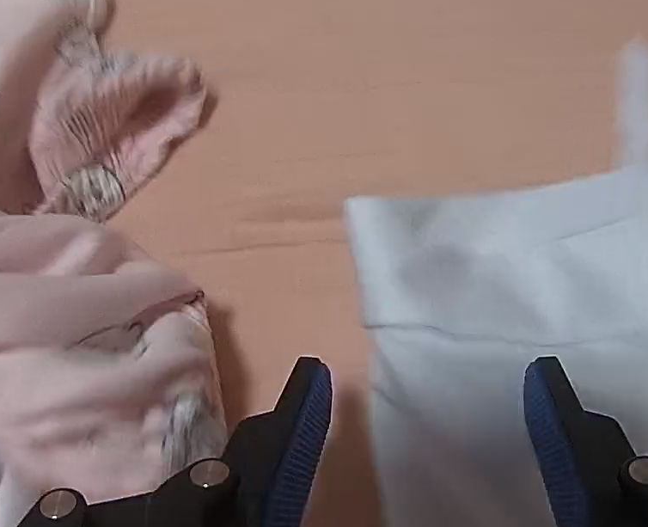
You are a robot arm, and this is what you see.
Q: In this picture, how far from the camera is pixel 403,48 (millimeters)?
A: 205
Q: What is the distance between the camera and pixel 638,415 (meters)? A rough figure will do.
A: 0.12
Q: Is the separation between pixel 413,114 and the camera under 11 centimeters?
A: No.
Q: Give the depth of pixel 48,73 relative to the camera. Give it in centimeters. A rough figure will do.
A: 18
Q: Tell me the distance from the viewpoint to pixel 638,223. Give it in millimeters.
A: 144
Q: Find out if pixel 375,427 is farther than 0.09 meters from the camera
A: Yes.
